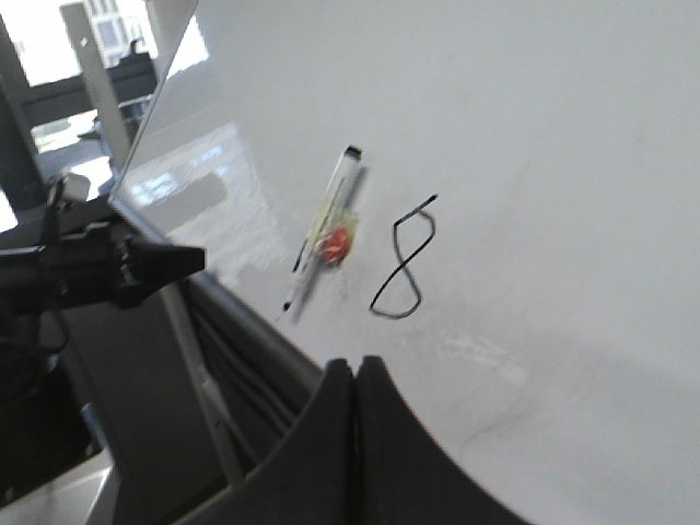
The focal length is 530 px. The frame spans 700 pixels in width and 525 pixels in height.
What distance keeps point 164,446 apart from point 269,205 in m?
0.95

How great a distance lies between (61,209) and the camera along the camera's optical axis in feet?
1.49

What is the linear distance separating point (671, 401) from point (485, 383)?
9.3 centimetres

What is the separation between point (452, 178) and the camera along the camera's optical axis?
363 mm

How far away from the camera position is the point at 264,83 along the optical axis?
60.6 cm

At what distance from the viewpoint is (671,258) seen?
0.25 meters

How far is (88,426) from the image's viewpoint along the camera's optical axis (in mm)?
527

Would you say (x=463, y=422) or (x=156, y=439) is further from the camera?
(x=156, y=439)

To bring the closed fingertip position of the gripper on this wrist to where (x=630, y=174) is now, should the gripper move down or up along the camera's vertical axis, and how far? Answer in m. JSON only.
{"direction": "up", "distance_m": 0.071}

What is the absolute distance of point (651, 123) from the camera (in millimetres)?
275

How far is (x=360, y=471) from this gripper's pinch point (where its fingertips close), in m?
0.03

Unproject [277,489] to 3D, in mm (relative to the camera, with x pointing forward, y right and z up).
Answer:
(67, -10, -30)

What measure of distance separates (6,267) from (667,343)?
0.46m

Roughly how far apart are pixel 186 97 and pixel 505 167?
0.58m

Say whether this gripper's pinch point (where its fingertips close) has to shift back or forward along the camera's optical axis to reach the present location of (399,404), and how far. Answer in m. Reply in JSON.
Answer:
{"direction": "back", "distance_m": 0.027}

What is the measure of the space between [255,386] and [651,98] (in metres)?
0.42

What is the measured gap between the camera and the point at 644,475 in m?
0.23

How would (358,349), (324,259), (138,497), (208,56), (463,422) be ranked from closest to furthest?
(463,422) < (358,349) < (324,259) < (208,56) < (138,497)

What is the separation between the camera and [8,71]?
103.9cm

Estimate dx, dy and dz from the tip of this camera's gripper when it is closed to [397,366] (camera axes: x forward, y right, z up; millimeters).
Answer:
(235, 28, -44)

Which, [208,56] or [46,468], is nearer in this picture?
[46,468]

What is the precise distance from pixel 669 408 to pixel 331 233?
25.8 cm

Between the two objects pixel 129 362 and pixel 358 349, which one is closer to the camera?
pixel 358 349

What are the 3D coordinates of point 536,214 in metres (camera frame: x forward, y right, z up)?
(0.308, 0.105, 0.021)

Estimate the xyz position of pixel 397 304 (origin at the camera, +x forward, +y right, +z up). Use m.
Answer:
(0.368, 0.030, -0.037)

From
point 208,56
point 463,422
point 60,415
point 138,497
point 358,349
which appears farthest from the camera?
point 138,497

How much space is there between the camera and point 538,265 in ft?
0.98
